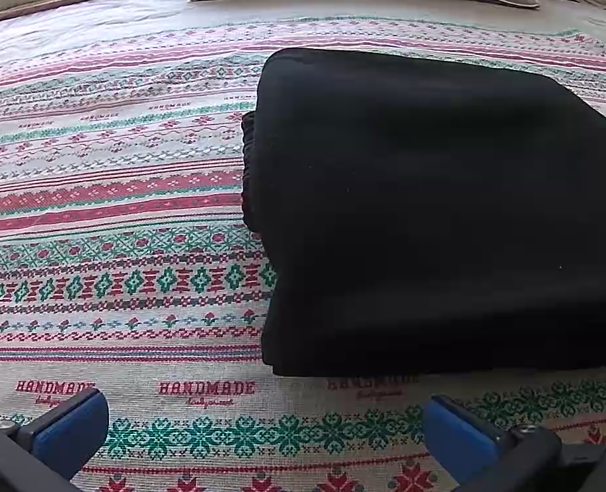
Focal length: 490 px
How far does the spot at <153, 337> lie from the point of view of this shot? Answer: about 206 mm
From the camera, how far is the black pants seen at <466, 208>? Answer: about 190 mm
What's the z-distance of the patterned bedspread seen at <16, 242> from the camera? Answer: about 261 mm
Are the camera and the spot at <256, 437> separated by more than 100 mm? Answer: yes
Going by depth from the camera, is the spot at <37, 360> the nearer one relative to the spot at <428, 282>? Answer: no
